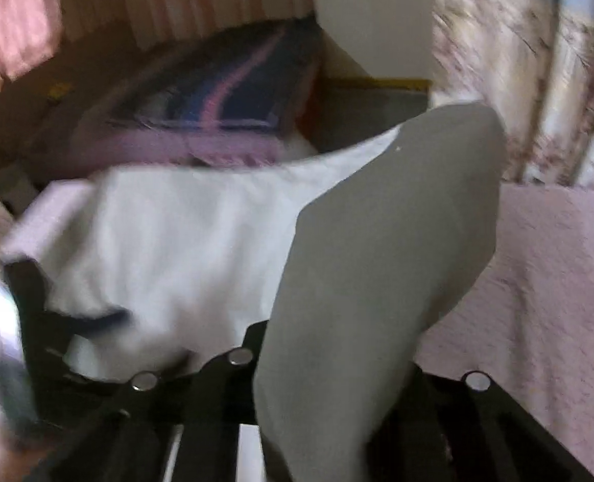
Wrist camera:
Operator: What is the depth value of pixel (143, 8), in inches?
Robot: 94.2
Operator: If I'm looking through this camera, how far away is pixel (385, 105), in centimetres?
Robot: 198.5
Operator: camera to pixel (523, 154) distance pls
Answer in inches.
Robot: 12.4
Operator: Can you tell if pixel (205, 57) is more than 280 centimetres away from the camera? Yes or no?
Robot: no
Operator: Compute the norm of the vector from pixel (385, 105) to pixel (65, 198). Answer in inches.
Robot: 80.0
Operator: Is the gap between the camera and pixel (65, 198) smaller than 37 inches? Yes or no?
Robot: yes
